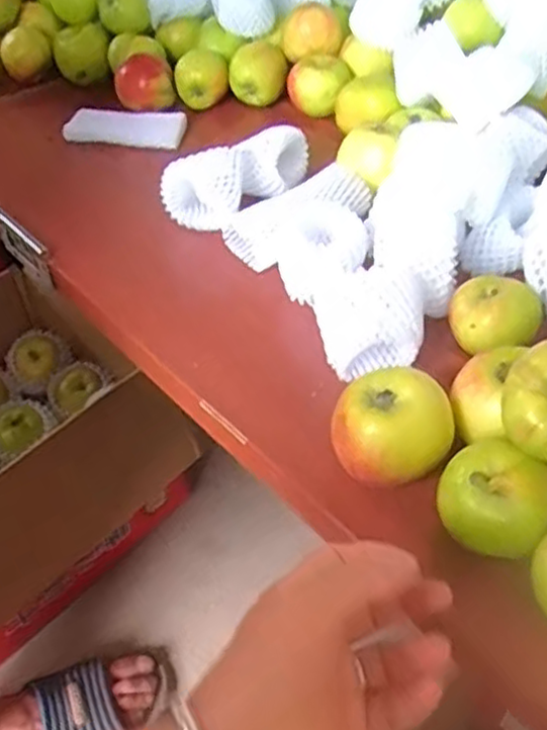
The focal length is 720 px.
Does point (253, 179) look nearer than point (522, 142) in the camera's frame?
No

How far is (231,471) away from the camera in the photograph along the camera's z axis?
3.147 feet

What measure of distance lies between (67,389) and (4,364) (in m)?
0.10

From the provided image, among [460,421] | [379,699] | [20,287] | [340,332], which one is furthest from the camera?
[20,287]

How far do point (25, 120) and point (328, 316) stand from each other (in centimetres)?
55.2

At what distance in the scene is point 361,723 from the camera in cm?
27.8

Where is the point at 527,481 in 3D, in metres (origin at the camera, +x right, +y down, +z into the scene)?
(0.131, 0.060, 0.367)

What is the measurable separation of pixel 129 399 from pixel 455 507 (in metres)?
0.44

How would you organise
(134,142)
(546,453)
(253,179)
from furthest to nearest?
1. (134,142)
2. (253,179)
3. (546,453)

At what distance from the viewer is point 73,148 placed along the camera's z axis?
802 mm

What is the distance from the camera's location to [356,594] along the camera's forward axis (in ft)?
0.82

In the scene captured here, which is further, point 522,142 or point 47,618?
point 47,618

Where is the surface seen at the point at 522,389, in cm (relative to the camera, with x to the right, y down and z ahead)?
(12.6, 1.3, 36.1)

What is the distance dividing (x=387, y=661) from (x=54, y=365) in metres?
0.71

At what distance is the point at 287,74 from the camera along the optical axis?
31.63 inches

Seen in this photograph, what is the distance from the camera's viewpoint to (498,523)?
370mm

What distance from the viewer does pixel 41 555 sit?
0.72 m

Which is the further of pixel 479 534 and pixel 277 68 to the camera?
pixel 277 68

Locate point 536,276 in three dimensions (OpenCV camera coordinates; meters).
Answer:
(0.184, -0.062, 0.503)

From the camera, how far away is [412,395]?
0.40 metres

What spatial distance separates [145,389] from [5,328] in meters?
0.27

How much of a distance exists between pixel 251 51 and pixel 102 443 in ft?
1.51

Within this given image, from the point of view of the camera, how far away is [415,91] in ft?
2.28
